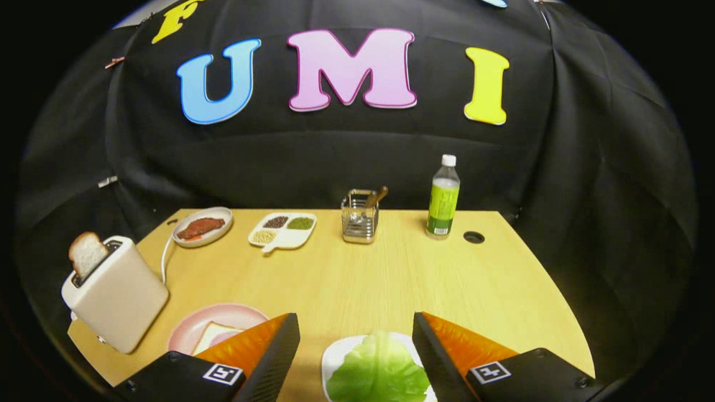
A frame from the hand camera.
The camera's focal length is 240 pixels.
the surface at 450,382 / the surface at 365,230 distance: 0.456 m.
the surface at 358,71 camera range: 0.570 m.
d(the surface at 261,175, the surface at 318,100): 0.322 m.
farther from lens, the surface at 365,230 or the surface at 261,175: The surface at 261,175.
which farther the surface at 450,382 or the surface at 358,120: The surface at 358,120.
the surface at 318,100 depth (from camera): 0.612 m.
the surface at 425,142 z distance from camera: 0.668 m.
